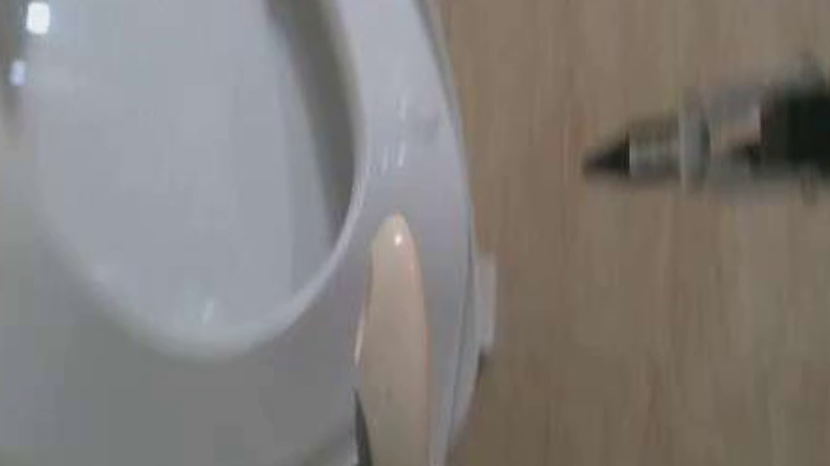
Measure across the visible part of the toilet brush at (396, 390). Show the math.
Actual span ≈ 2.2 cm
Endpoints: (356, 390), (428, 390)
Apparent span = 428 - 356 = 72 px
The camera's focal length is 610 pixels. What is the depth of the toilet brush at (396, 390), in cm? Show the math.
Depth = focal length * actual span / apparent span = 610 * 2.2 / 72 = 18.6 cm
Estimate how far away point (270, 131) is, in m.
0.431
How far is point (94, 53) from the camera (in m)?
0.375
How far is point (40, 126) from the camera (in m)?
0.350
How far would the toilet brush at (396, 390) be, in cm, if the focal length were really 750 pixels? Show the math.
Depth = focal length * actual span / apparent span = 750 * 2.2 / 72 = 22.9 cm
